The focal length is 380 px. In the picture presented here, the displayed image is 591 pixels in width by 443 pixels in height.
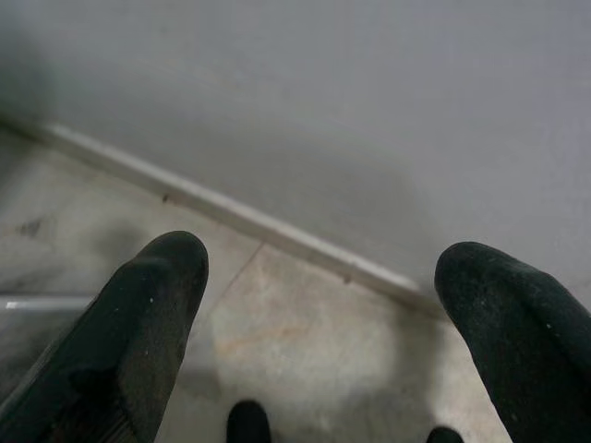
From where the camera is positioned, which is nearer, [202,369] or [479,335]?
[479,335]

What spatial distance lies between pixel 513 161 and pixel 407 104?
103 mm

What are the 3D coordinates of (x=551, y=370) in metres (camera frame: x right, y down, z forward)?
(0.041, 0.025, 0.062)

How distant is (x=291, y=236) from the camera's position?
0.648 m

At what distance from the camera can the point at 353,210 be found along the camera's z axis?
496 millimetres

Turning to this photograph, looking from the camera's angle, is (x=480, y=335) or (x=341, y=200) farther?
(x=341, y=200)

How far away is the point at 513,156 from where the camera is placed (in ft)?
1.012

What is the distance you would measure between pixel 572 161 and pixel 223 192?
1.565 ft

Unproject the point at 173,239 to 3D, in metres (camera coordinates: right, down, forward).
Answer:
(-0.032, 0.005, 0.093)

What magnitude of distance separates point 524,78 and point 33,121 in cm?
88.4

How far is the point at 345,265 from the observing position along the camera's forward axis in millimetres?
661

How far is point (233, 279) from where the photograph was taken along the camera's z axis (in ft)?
2.229

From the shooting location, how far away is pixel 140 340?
62 millimetres

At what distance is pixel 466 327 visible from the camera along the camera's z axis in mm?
89

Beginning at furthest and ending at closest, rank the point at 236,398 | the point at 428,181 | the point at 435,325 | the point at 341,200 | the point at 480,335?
the point at 435,325
the point at 236,398
the point at 341,200
the point at 428,181
the point at 480,335

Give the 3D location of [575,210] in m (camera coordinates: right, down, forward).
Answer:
(0.245, -0.006, 0.336)

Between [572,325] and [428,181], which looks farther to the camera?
[428,181]

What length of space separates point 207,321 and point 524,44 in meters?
0.592

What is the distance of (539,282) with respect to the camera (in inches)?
2.78

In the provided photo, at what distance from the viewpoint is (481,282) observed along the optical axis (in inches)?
3.22

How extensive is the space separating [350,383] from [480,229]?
37.8cm

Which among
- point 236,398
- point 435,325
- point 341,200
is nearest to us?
point 341,200

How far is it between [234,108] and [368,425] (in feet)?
1.814
